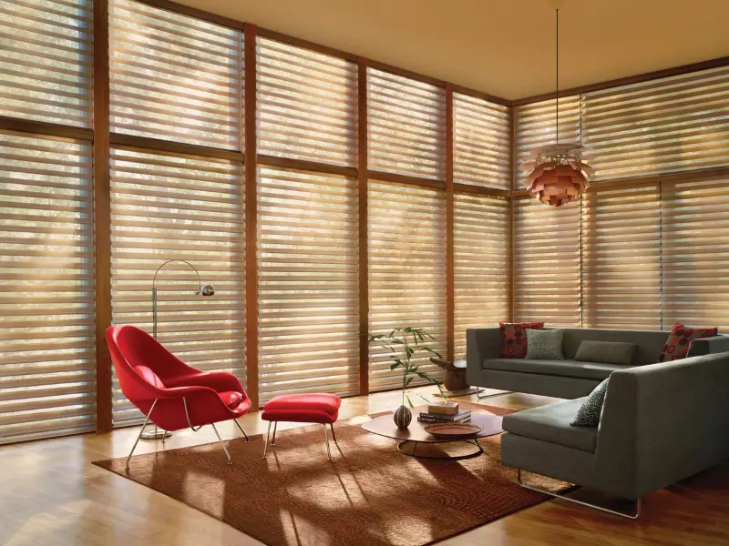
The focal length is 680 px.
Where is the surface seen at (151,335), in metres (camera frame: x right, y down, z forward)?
(-1.88, 0.55, 6.04)

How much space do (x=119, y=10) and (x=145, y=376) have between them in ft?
10.4

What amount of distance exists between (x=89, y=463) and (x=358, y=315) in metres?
3.47

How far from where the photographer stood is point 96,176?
5.64 meters

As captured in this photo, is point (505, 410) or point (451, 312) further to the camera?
point (451, 312)

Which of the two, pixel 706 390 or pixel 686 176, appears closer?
pixel 706 390

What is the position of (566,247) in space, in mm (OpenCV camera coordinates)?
(2608, -324, 8828)

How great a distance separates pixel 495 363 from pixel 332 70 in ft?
11.8

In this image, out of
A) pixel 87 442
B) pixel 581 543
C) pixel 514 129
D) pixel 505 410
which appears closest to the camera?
pixel 581 543

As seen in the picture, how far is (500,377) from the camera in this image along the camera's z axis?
707 centimetres

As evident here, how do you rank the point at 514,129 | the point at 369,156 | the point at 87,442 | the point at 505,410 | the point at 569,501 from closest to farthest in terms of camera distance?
1. the point at 569,501
2. the point at 87,442
3. the point at 505,410
4. the point at 369,156
5. the point at 514,129

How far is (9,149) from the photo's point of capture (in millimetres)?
5305

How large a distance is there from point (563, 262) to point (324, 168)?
3.55 metres

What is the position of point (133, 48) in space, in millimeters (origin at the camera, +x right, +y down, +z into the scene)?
(-1999, -1943, 5910)

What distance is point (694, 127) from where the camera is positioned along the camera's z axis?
7.84 m

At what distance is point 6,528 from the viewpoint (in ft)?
11.3

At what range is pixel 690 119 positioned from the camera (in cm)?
788

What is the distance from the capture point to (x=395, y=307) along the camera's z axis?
7.92 m

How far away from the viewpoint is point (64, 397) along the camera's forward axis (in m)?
5.51

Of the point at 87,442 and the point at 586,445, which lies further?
the point at 87,442

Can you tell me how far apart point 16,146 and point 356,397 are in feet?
13.4

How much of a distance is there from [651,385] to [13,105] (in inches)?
195

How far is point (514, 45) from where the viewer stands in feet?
23.5
